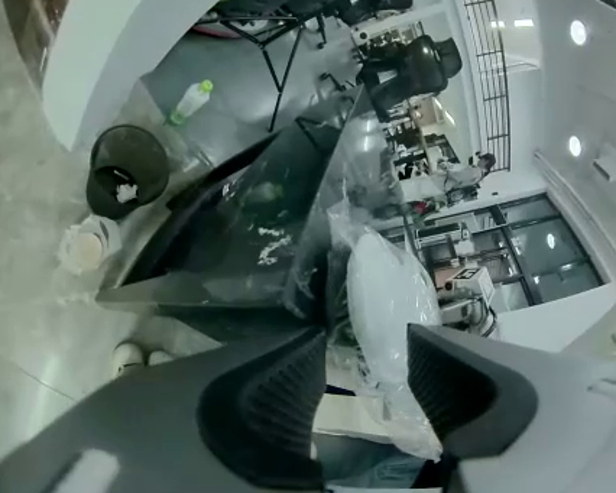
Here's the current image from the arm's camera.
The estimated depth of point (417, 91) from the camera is 127 cm.
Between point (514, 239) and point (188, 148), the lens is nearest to point (188, 148).
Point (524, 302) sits 324 cm from the camera.
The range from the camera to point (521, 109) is 332 cm.
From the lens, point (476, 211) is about 512 cm away.
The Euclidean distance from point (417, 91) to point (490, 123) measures 539 cm.
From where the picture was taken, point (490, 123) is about 400 cm away.
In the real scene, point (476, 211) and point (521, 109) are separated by 333 cm, point to point.
